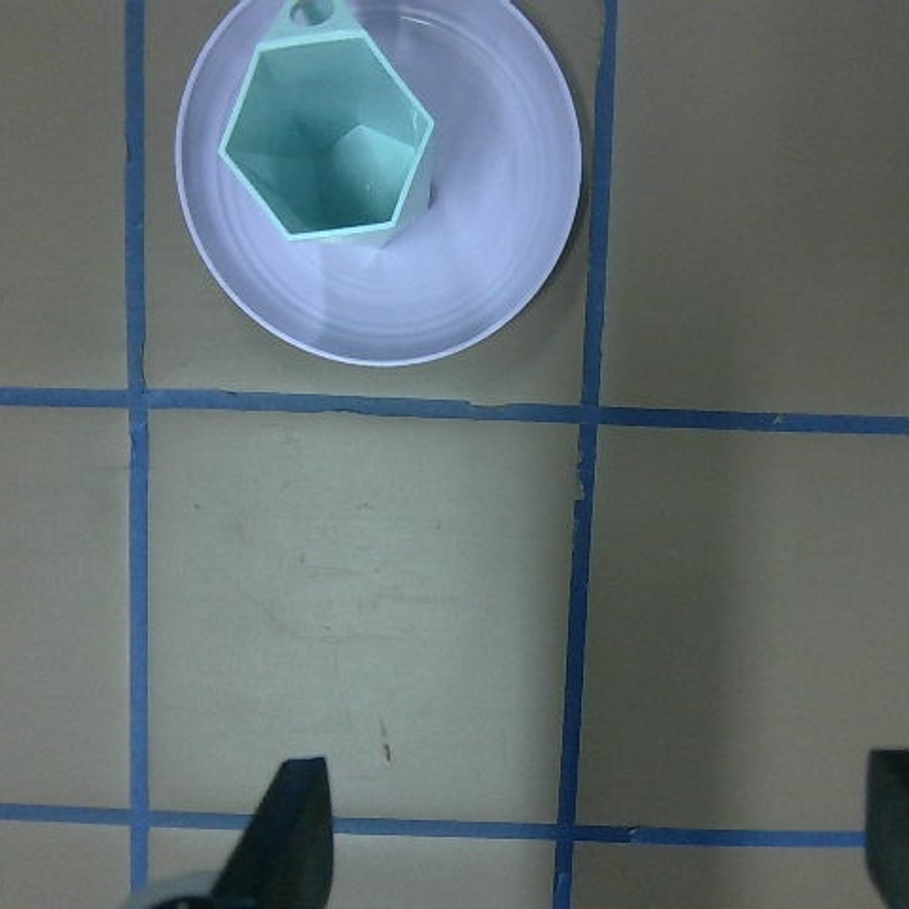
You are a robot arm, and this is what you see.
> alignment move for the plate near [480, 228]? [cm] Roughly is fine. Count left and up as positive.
(+4, +14)
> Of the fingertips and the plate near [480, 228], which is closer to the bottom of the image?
the fingertips
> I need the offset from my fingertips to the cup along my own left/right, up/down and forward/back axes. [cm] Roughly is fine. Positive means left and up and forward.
(+12, +18, +30)
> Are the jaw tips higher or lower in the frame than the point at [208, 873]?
higher
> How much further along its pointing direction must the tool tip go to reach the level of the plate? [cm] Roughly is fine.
31
